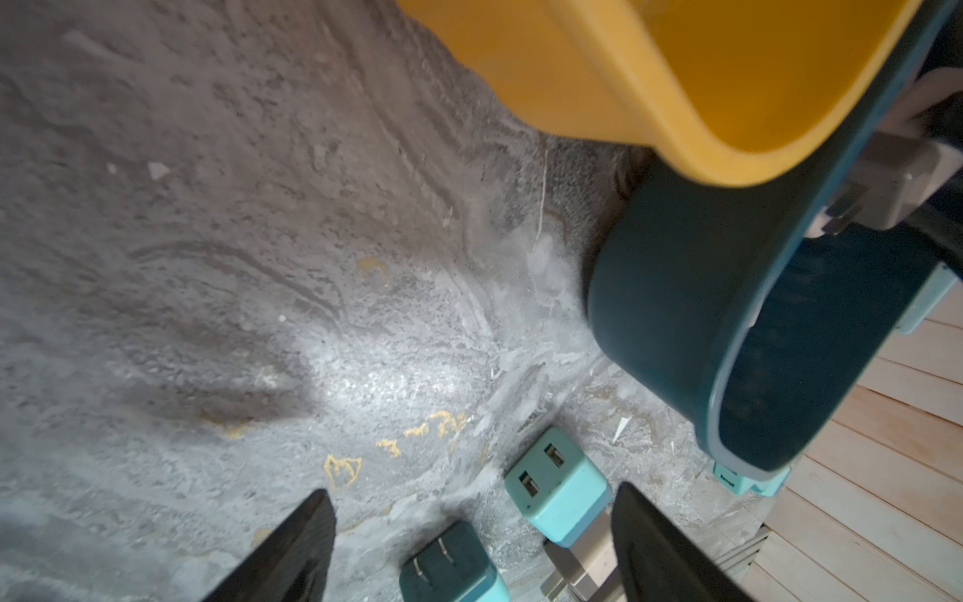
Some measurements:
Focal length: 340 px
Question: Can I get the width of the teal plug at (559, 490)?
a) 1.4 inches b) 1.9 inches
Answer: b)

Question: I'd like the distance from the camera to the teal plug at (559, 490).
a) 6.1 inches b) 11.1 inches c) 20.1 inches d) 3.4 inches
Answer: a)

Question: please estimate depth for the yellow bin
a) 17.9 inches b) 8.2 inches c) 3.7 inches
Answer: c)

